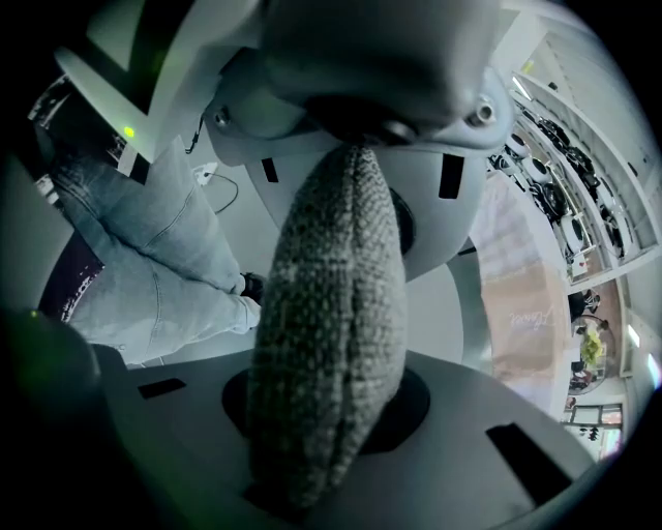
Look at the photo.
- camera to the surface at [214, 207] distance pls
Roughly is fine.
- 88 cm.
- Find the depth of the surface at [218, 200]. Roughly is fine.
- 90 cm.
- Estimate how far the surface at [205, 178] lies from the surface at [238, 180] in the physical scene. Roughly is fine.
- 27 cm.
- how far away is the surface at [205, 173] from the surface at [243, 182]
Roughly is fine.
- 35 cm.
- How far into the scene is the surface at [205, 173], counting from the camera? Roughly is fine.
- 91 cm.
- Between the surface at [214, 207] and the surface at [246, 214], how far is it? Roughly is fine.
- 25 cm.
